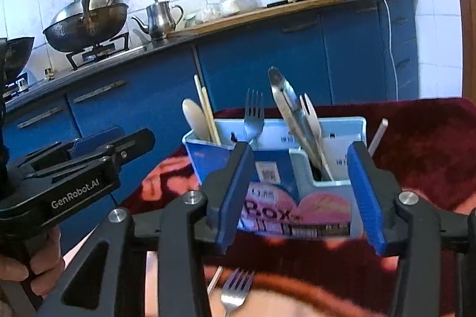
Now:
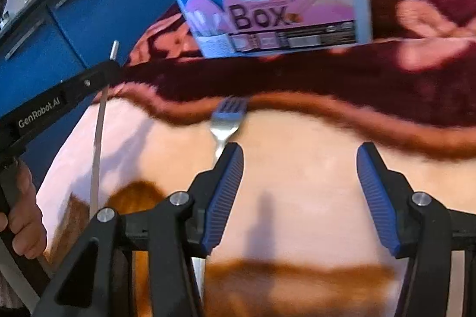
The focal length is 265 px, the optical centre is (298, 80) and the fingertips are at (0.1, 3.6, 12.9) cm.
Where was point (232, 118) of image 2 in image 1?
[239, 293]
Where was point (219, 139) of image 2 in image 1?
[227, 307]
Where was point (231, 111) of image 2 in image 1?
[238, 287]
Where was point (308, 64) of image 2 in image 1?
[305, 254]
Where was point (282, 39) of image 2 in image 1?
[286, 228]
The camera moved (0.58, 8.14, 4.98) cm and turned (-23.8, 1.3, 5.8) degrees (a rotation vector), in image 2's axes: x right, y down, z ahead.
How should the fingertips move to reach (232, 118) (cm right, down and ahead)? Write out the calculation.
Same point in image 1: (239, 293)
Lens distortion: too large to triangulate
Estimated depth ~ 18.8 cm
Right of the camera ~ -4.8 cm
Down from the camera ~ 2.8 cm
Offset = (right, down, depth) - fingertips = (-4.8, 2.8, 18.8) - (0.1, 3.6, 12.9) = (-4.9, -0.8, 5.9) cm
Would closing now pinch that exact spot? no
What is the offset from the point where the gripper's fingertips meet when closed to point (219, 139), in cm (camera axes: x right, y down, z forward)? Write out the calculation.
Same point in image 1: (227, 307)
Lens distortion: too large to triangulate
Estimated depth ~ 17.8 cm
Right of the camera ~ -5.6 cm
Down from the camera ~ 4.1 cm
Offset = (right, down, depth) - fingertips = (-5.6, 4.1, 17.8) - (0.1, 3.6, 12.9) = (-5.7, 0.5, 4.9) cm
Would closing now pinch that exact spot? no
